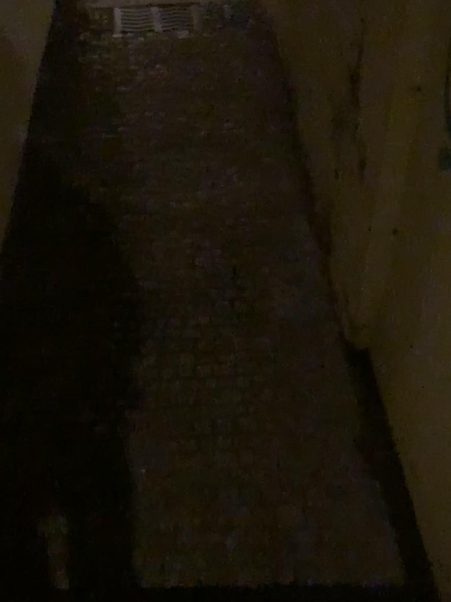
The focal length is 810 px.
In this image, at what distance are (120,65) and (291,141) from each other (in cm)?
128

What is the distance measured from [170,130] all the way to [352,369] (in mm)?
1810

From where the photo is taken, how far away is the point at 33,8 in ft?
14.7

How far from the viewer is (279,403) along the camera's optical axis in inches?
104

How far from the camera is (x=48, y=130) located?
4059 millimetres

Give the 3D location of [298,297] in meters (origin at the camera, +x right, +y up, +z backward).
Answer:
(0.28, 0.01, -3.06)

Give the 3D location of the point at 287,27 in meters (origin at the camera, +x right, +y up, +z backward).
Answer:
(0.31, 1.37, -4.20)

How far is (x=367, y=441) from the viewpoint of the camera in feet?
8.24

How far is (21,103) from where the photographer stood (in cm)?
406

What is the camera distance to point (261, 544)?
222 cm

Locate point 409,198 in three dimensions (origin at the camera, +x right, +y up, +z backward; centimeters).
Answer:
(49, 27, -222)

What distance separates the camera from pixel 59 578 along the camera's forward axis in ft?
6.99

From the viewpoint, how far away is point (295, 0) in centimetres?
386

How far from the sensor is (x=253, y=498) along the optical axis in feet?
7.69
